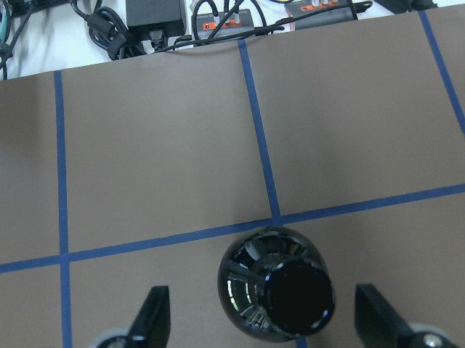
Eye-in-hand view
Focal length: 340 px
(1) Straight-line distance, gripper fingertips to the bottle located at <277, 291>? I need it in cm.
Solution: 4.4 centimetres
